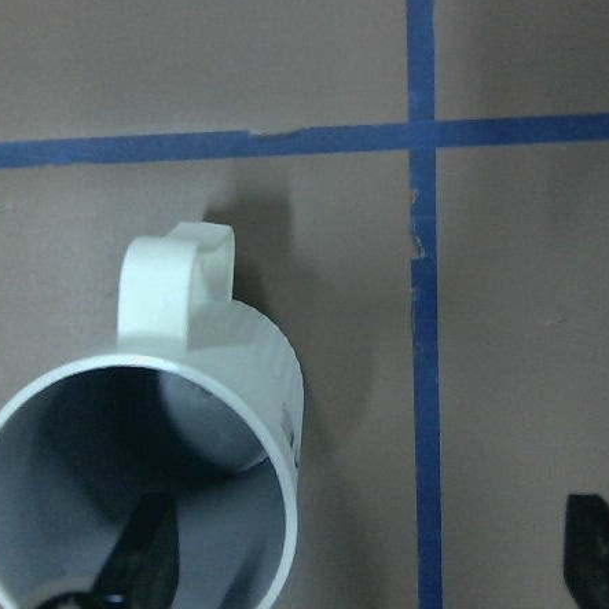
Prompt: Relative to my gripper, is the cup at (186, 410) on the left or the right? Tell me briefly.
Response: Left, no doubt.

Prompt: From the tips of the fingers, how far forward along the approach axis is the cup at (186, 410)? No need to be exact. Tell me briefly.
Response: Still 9cm.

